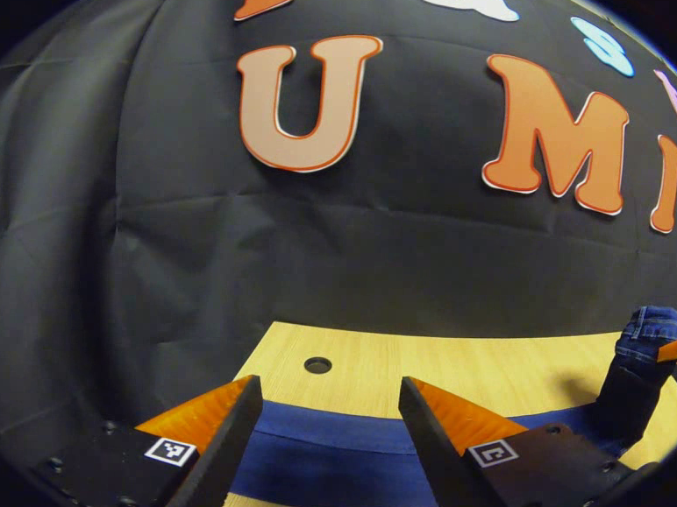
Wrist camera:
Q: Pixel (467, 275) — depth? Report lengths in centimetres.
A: about 54.3 cm
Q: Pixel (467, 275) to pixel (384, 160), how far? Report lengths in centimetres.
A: about 31.5 cm
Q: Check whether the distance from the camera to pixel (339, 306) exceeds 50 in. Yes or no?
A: no
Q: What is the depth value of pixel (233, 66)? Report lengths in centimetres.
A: about 43.8 cm
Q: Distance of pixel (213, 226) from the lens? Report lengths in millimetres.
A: about 571 mm
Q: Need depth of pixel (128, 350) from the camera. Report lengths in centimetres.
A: about 50.8 cm
